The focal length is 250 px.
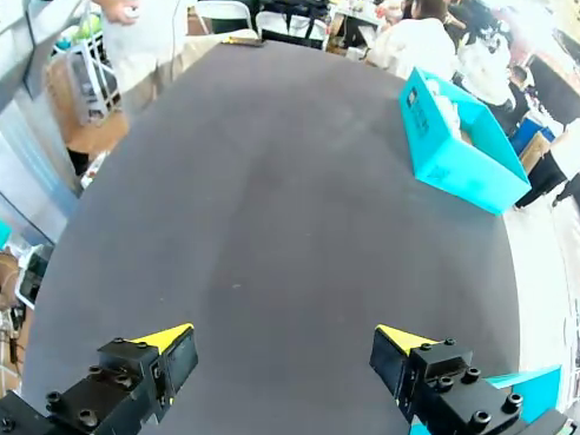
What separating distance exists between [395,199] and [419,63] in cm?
91.6

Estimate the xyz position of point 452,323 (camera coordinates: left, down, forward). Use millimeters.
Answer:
(-285, 177, 336)

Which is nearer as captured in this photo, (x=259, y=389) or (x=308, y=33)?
(x=259, y=389)

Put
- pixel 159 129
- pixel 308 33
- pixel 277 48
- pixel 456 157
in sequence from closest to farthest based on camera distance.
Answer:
pixel 456 157
pixel 159 129
pixel 277 48
pixel 308 33

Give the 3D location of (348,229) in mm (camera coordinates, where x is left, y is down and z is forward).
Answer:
(-95, 18, 396)

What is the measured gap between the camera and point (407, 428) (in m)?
0.24

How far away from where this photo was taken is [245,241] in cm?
35.9

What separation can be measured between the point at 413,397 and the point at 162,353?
9.4cm

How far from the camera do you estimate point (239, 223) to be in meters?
0.37

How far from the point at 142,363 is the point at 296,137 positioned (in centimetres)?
48.6

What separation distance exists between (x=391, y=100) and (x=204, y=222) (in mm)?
657

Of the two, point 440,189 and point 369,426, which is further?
point 440,189

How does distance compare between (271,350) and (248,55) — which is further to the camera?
(248,55)

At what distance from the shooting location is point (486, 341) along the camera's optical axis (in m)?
0.32

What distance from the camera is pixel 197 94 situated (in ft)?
1.76

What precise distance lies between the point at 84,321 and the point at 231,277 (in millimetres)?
247

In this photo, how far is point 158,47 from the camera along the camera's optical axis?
742 millimetres

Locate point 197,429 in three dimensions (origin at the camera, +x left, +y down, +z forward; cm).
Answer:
(11.8, 26.6, 21.2)

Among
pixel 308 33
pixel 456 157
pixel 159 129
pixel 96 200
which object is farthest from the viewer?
pixel 308 33

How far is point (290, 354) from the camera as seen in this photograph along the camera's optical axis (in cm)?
28.6

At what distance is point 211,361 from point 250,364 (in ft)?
0.17

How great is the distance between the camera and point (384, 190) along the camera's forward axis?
456 millimetres

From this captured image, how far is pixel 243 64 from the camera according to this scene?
0.65m
